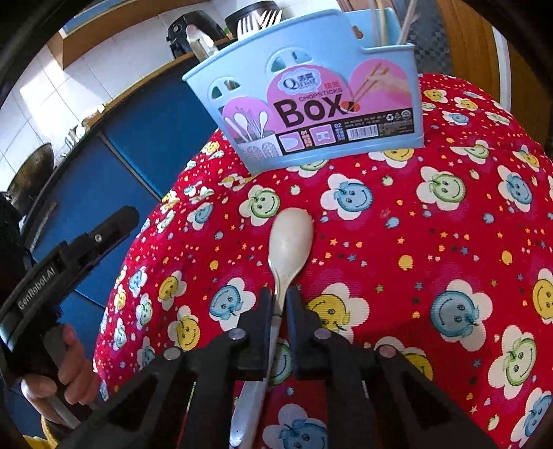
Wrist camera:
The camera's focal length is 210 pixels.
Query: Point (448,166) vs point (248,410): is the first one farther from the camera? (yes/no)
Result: Yes
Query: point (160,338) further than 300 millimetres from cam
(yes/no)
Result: No
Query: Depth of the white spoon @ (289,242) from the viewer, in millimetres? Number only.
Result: 134
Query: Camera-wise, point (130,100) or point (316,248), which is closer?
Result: point (316,248)
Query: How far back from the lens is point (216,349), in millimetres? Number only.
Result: 69
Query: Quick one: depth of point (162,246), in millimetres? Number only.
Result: 224
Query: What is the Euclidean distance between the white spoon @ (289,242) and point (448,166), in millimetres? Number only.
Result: 135
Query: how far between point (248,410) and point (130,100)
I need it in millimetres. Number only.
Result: 672
